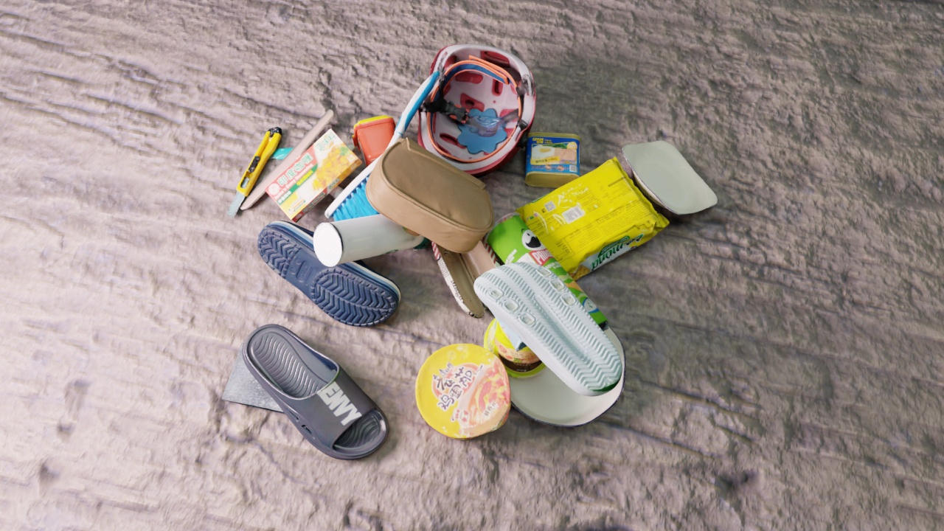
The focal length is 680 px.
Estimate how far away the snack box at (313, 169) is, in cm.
115.8
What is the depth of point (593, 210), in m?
1.115
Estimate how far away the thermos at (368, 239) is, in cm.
108.8
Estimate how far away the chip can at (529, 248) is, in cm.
106.7
